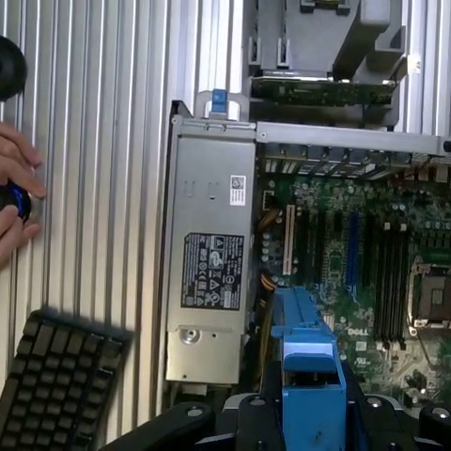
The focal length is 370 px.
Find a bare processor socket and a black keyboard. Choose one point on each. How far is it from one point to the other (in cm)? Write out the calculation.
Bare processor socket: pixel (437, 296), depth ≈ 47.6 cm
Black keyboard: pixel (56, 381), depth ≈ 44.3 cm
Gap in the image plane ≈ 48.3 cm
Depth gap = 47.6 - 44.3 = 3.3 cm
Straight-line distance = √(gap in the image plane² + depth gap²) = √(48.3² + 3.3²) = 48.4 cm
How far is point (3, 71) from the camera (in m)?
0.457
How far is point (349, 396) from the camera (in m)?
0.106
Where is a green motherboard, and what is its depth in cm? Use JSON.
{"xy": [381, 244], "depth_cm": 47.1}
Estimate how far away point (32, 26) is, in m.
0.467
